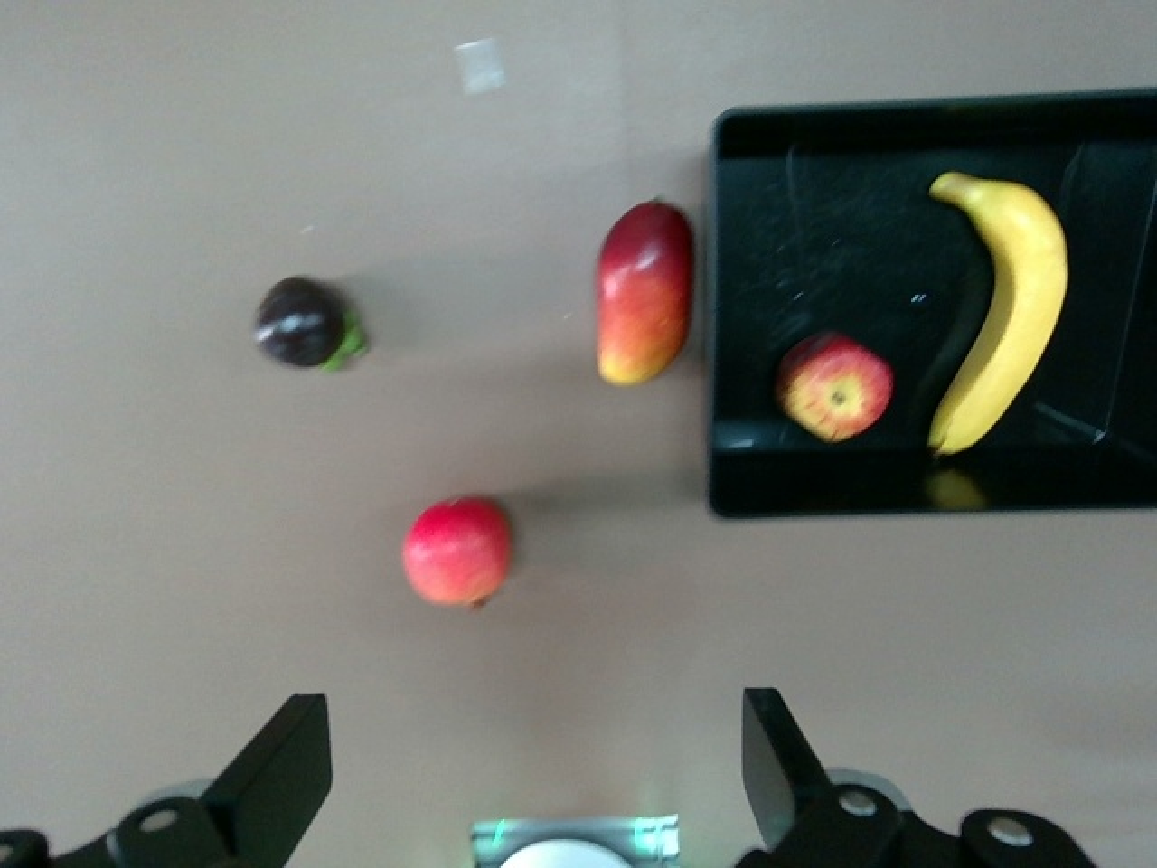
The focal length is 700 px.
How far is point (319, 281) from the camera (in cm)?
50.1
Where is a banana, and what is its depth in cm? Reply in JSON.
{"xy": [1015, 221], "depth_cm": 44.4}
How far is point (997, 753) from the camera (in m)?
0.61
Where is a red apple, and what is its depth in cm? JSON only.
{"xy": [834, 384], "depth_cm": 45.3}
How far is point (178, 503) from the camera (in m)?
0.56
